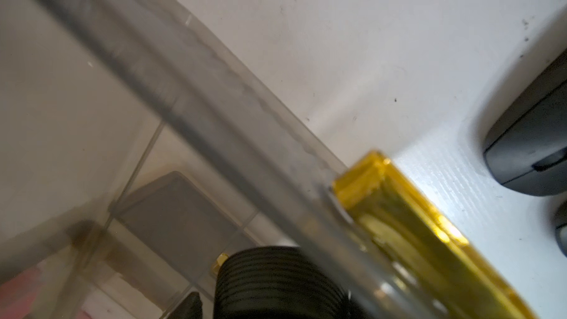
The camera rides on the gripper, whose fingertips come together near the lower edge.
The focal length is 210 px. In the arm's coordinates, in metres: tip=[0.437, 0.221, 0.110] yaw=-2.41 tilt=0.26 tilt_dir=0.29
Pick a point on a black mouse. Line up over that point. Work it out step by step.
Black mouse: at (276, 313)
Going straight down, the gripper lands at: (272, 306)
Gap right in the picture ≈ 0.006 m
Gap up in the picture ≈ 0.019 m (measured parallel to the ground, though from here the point appears below the landing spot)
Picture right, in the arm's axes = (cos(yaw), sin(yaw)) = (cos(-2.41), sin(-2.41)) = (-0.744, -0.668)
Picture up, in the arm's axes = (-sin(yaw), cos(yaw)) = (0.668, -0.744)
Move = gap right × picture right + gap up × picture up = 0.006 × (-0.744, -0.668) + 0.019 × (0.668, -0.744) = (0.008, -0.018) m
New position = tip + move = (0.437, 0.221) + (0.008, -0.018) = (0.445, 0.203) m
Distance to move = √(0.008² + (-0.018)²) = 0.01970 m
Lined up to begin with (within 0.02 m)? 0.01970 < 0.02, so yes
